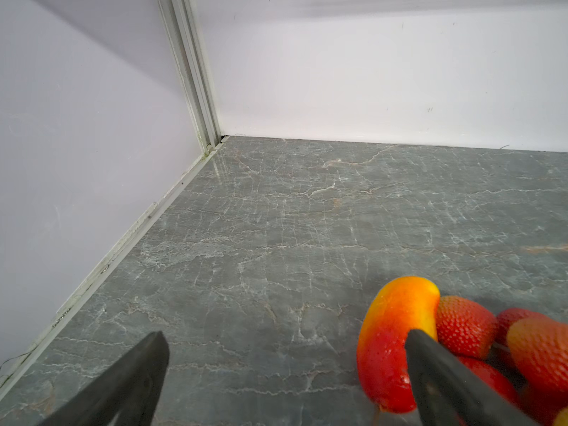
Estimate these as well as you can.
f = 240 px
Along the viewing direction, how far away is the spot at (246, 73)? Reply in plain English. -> In camera coordinates, the spot at (246, 73) has a depth of 42.2 cm.
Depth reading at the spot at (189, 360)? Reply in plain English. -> In this image, the depth of the spot at (189, 360) is roughly 18.7 cm.
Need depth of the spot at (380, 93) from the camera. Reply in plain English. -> Along the camera's viewing axis, the spot at (380, 93) is 38.9 cm out.
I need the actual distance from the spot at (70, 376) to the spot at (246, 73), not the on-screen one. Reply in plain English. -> The distance separating the spot at (70, 376) and the spot at (246, 73) is roughly 43.5 cm.
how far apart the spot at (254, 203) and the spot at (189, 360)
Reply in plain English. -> The spot at (254, 203) and the spot at (189, 360) sit about 18.0 cm from each other.
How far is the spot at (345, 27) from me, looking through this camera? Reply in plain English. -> Along the camera's viewing axis, the spot at (345, 27) is 35.2 cm out.
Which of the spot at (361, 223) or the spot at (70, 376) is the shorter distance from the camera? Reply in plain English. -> Checking the spot at (361, 223) against the spot at (70, 376), the one with less depth is the spot at (70, 376).
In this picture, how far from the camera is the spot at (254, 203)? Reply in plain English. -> From where the picture was taken, the spot at (254, 203) is about 31.7 cm away.
